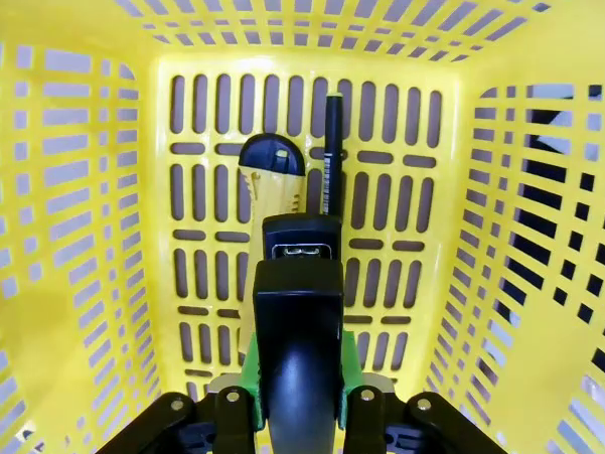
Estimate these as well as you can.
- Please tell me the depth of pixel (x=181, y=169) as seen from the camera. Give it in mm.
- 211 mm
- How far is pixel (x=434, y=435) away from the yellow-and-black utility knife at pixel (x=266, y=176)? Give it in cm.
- 15.0 cm
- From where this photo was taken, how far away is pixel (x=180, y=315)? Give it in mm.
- 235 mm
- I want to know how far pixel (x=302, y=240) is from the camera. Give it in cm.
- 13.0 cm
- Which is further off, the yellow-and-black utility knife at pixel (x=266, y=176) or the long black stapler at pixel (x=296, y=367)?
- The yellow-and-black utility knife
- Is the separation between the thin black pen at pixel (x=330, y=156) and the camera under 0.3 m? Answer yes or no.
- Yes
